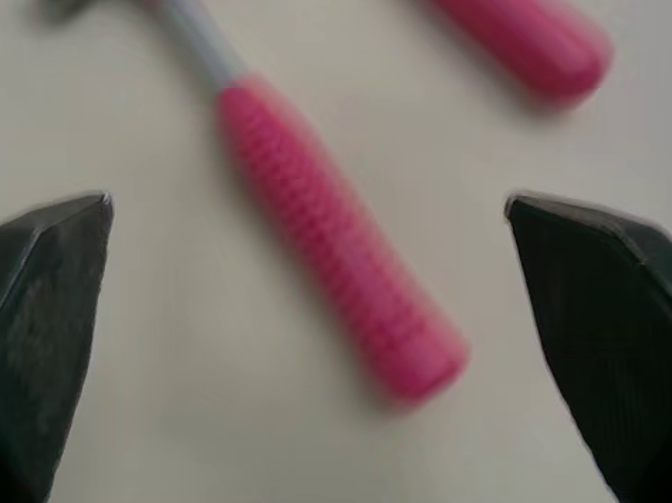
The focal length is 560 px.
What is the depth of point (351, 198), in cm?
15.6
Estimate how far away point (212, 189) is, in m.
0.159
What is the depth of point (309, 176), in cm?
15.2
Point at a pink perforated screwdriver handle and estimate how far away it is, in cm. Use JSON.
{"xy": [414, 353], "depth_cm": 13.1}
